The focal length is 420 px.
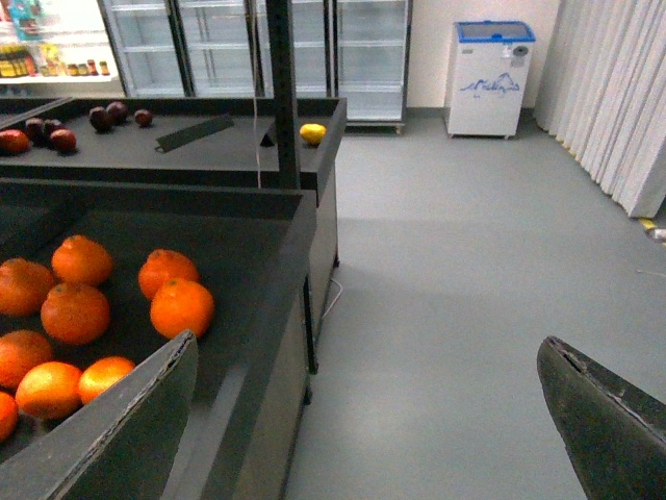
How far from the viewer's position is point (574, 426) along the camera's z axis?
8.6 centimetres

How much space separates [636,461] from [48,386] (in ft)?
2.03

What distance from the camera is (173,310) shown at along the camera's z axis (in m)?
0.62

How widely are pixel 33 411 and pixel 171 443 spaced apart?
1.858ft

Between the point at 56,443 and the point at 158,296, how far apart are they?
618mm

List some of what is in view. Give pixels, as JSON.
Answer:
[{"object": "small yellow lemon", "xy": [313, 134]}, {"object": "white chest freezer", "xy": [489, 63]}]

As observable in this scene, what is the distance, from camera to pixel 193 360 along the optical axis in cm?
9.6

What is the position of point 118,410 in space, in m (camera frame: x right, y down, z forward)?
(-0.037, 0.027, 0.071)

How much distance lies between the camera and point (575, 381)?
85mm

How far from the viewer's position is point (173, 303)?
2.055ft

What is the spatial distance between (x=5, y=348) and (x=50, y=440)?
2.164 feet

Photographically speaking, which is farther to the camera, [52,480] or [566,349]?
[566,349]

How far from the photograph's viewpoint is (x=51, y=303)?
0.62 metres

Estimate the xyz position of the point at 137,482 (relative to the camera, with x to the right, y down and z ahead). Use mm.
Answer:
(-36, 42, 75)

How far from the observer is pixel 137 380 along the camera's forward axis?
7.9 cm

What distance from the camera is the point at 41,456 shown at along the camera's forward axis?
6.2cm
